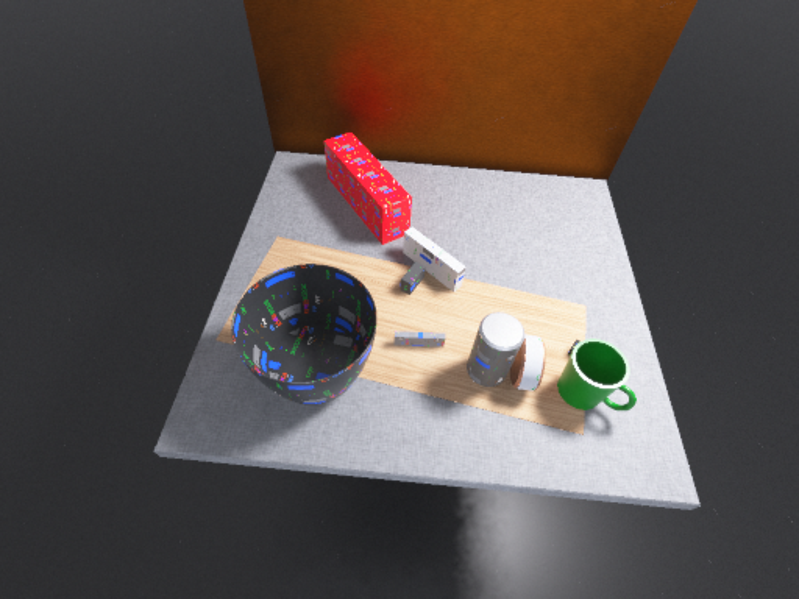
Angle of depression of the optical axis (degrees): 53 degrees
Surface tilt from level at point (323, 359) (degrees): 0 degrees
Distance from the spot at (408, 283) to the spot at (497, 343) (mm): 231 mm
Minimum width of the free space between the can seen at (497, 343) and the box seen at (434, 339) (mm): 47 mm
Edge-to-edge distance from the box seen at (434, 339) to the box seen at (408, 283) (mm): 96 mm
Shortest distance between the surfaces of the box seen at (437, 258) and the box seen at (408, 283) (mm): 15 mm
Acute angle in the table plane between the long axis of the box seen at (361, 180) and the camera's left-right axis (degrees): 58 degrees
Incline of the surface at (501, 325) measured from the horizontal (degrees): 0 degrees
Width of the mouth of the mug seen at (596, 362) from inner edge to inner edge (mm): 73 mm
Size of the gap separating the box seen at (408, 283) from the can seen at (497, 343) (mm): 161 mm
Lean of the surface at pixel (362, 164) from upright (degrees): 90 degrees
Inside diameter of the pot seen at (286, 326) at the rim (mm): 199 mm
